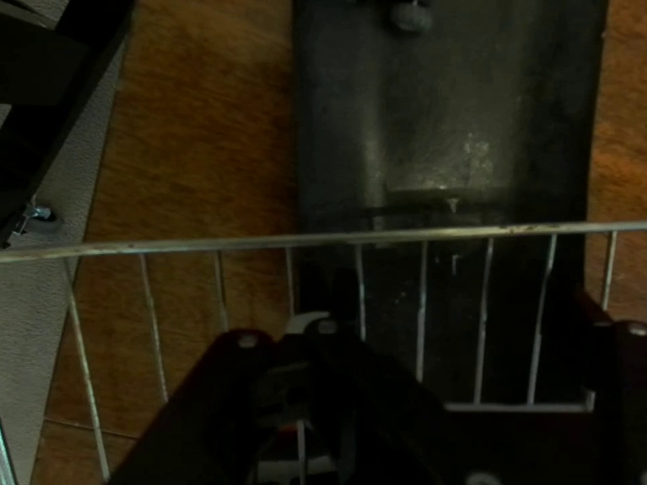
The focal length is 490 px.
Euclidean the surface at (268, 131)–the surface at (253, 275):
5.4 cm
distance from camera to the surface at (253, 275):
18.8 cm
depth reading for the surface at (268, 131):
17.5 cm
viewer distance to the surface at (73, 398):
19.6 cm
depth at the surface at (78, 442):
20.0 cm
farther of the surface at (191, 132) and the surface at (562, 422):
the surface at (191, 132)
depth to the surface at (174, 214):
18.0 cm
